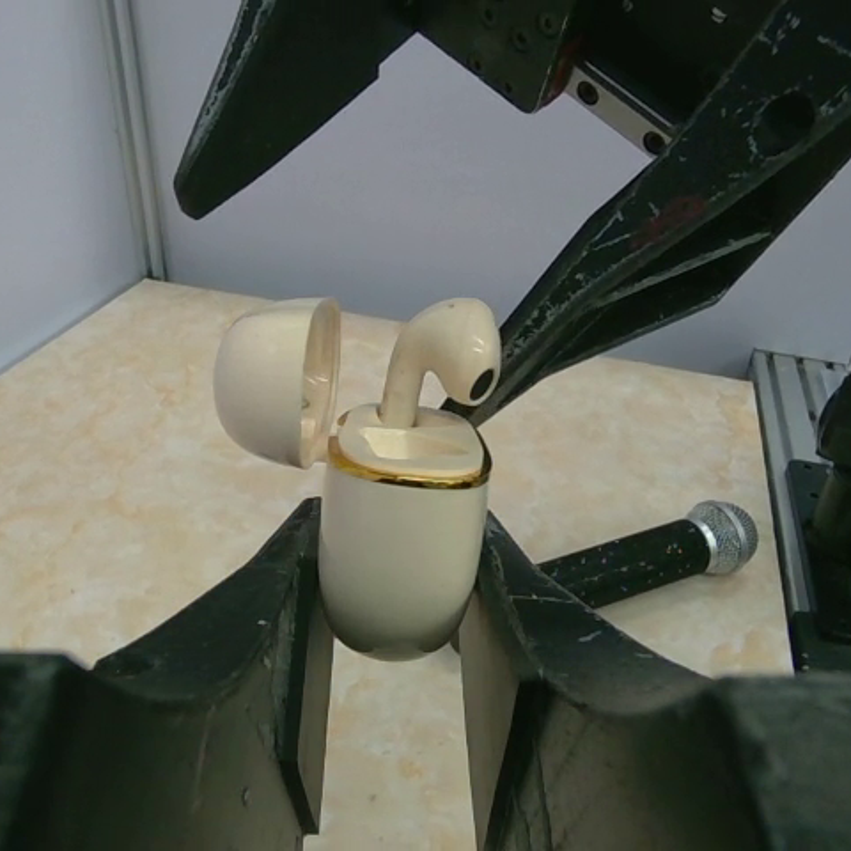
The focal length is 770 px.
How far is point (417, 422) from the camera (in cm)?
10.8
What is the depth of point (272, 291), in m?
0.97
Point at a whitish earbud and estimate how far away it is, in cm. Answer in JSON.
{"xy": [445, 335], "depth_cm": 11.9}
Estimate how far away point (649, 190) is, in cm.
12.5
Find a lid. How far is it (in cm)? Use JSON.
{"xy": [279, 346], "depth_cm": 9.5}
